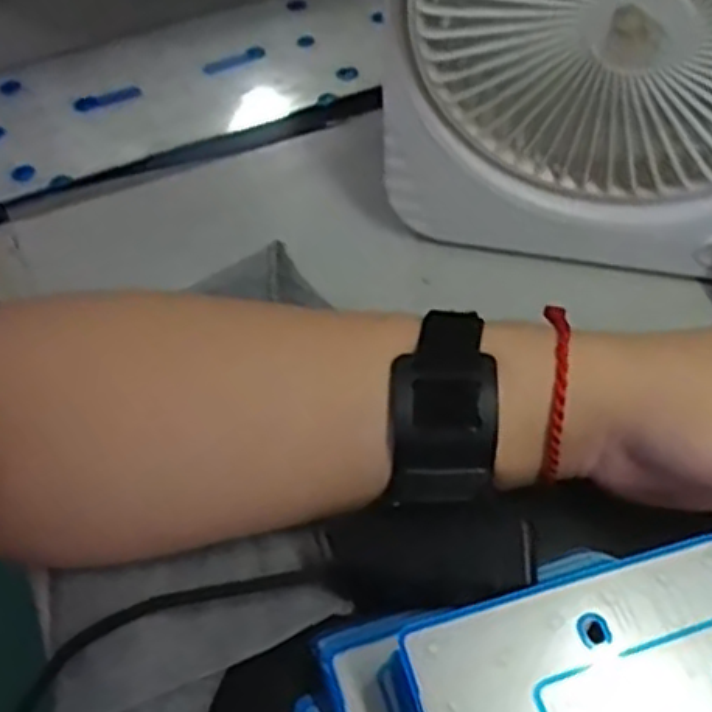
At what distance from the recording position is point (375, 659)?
1.018ft

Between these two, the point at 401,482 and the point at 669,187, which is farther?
the point at 669,187

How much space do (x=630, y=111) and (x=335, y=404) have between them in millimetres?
177

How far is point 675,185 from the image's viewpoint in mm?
402

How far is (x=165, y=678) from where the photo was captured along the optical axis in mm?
325

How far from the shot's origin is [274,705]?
0.320 metres

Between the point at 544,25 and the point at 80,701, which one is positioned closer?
the point at 80,701

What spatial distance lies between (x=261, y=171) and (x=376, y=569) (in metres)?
0.243

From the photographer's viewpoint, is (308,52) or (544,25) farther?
(308,52)

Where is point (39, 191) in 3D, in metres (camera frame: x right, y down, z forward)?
(-0.168, -0.085, 0.504)

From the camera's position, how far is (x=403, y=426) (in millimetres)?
315

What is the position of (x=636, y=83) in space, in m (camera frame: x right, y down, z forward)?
(0.109, -0.104, 0.370)

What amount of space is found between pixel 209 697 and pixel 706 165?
11.47 inches

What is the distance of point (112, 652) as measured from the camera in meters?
0.334

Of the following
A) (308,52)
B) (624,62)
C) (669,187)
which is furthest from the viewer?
(308,52)

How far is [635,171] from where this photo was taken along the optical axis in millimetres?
402

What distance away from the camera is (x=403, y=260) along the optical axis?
451 mm

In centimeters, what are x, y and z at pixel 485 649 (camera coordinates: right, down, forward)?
(4.0, 9.0, 27.5)

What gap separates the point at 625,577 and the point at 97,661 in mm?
192

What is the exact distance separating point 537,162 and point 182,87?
0.771 ft

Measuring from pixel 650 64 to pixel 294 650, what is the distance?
257 millimetres

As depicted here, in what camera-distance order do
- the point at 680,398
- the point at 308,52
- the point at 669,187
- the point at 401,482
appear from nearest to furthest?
the point at 680,398, the point at 401,482, the point at 669,187, the point at 308,52

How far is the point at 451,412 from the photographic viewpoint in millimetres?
314
